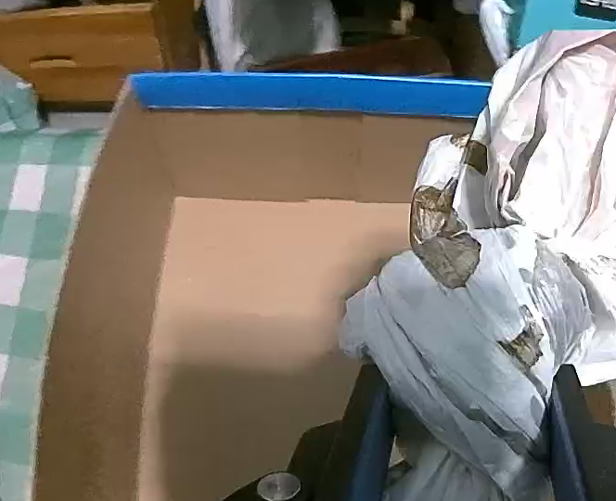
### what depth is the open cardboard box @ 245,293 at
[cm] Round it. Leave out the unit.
34

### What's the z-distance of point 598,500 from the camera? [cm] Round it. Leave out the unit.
7

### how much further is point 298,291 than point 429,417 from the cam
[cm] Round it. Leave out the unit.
24

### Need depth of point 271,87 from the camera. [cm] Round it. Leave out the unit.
28

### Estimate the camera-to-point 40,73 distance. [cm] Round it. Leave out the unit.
82

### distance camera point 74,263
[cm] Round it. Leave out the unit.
24

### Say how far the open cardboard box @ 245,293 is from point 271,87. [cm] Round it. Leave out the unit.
12

